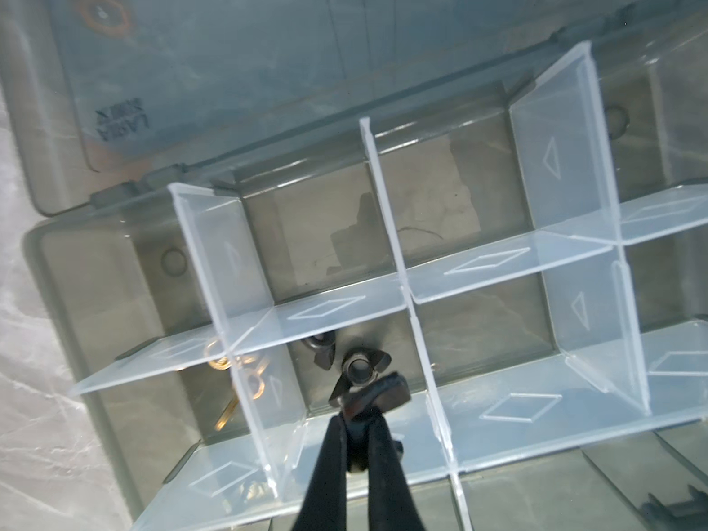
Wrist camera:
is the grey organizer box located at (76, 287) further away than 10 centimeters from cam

Yep

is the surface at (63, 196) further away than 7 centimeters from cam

Yep

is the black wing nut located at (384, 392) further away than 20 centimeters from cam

Nope

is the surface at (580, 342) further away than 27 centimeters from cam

Nope

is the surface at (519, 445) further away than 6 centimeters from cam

Yep

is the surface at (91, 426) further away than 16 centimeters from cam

Yep

